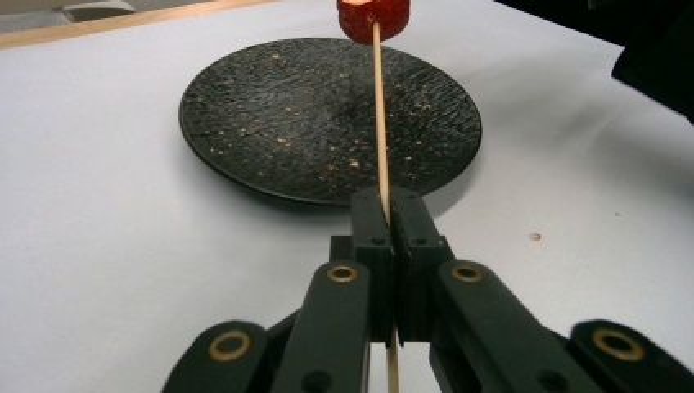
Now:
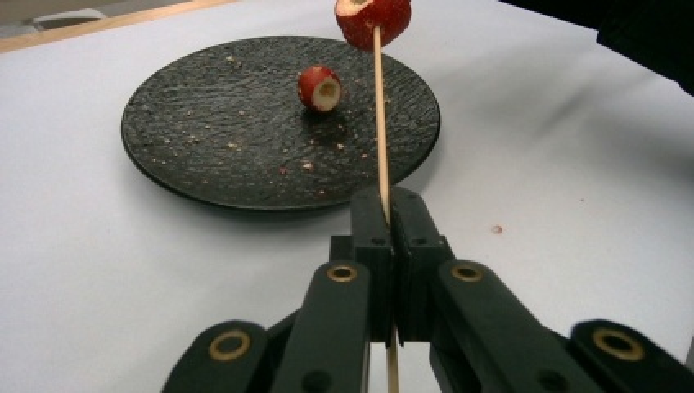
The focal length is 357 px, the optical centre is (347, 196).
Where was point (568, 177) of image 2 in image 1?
[603, 191]
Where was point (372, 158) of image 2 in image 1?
[416, 160]
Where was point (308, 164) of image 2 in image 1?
[355, 163]
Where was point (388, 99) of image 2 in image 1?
[429, 104]
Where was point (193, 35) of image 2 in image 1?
[236, 32]
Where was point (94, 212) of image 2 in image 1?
[151, 195]
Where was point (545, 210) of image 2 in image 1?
[582, 221]
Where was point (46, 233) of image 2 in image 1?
[108, 212]
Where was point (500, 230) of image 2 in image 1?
[538, 237]
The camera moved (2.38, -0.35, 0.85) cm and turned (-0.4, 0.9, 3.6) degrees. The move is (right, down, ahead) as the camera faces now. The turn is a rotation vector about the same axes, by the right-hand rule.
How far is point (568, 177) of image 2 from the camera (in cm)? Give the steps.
In image 1: (603, 191)
Lens distortion: small
Corrected for the turn = (603, 191) rotated by (0.4, -0.9, -3.6) degrees = (594, 173)
Parallax in x = 594 - 568 = 26 px
Pixels from centre = 594 - 347 = 247 px
Depth = (focal length × move right - pixels from centre × move ahead) / parallax = (357 × 2.38 - 247 × 0.85) / 26 = (849.66 - 209.95) / 26 = 639.71 / 26 = 24.6 cm
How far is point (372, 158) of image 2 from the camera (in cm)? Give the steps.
In image 1: (416, 160)
Lens distortion: small
Corrected for the turn = (416, 160) rotated by (0.4, -0.9, -3.6) degrees = (408, 154)
Parallax in x = 408 - 372 = 36 px
Pixels from centre = 408 - 347 = 61 px
Depth = (focal length × move right - pixels from centre × move ahead) / parallax = (357 × 2.38 - 61 × 0.85) / 36 = (849.66 - 51.85) / 36 = 797.81 / 36 = 22.2 cm
